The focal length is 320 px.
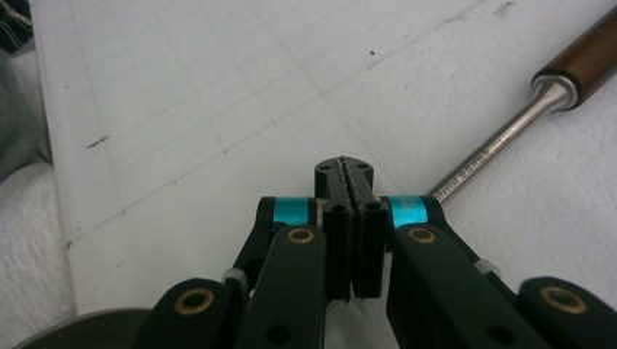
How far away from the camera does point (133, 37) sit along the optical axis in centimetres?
17.9

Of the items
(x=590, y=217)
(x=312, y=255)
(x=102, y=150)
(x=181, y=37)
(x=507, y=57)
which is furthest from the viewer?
(x=181, y=37)

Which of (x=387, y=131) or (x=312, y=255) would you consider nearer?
(x=312, y=255)

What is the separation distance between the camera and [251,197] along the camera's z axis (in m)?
0.117

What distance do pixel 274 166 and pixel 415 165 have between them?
0.051 metres

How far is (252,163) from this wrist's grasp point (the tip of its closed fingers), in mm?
34

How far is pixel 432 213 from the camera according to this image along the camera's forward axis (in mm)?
76

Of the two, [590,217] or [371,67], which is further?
[371,67]

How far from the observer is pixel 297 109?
13.1 centimetres

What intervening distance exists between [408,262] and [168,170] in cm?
10.5

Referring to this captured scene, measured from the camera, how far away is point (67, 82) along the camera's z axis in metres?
0.172

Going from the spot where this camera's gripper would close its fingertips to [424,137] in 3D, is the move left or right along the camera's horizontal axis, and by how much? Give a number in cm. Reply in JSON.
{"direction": "right", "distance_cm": 3.3}

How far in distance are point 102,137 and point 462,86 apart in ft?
0.520

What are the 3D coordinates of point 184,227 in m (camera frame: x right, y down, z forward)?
(-0.046, 0.020, 0.117)

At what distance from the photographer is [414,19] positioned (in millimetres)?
142

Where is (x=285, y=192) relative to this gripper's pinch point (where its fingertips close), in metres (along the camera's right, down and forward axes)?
(-0.017, 0.000, 0.002)

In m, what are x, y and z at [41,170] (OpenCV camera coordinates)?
(-0.204, -0.003, 0.240)

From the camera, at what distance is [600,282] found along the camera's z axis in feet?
0.275

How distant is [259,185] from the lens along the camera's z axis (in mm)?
118

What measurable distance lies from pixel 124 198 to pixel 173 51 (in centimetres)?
8.3

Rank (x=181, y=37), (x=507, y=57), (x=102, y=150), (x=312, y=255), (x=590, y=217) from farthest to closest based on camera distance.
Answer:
(x=181, y=37) > (x=102, y=150) > (x=507, y=57) > (x=590, y=217) > (x=312, y=255)

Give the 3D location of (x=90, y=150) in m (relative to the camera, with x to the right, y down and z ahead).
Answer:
(-0.100, -0.011, 0.145)

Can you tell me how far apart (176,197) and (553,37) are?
161 mm

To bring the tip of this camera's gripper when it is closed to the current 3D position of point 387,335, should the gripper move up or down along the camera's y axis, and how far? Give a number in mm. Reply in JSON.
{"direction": "down", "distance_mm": 38}

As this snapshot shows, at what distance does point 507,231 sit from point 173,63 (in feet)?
0.534

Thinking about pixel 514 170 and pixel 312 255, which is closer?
pixel 312 255

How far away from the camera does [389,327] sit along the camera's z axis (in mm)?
85
